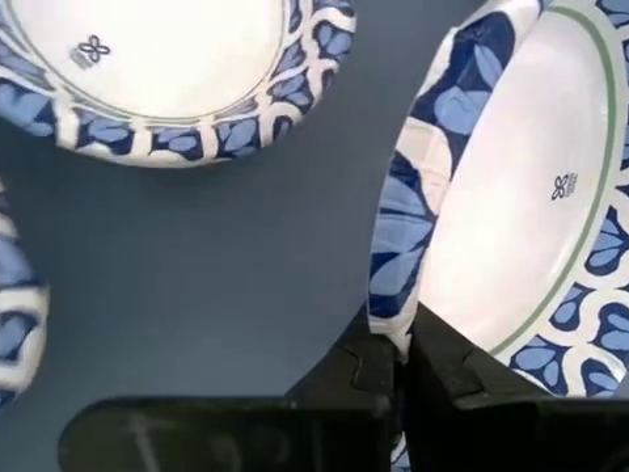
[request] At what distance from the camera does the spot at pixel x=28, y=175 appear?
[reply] Close to 20.9cm.
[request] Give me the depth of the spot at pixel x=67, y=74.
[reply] I'd say 21.3cm.
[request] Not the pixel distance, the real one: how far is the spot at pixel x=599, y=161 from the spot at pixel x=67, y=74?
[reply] ~24.9cm
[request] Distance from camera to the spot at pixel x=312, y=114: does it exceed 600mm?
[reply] No
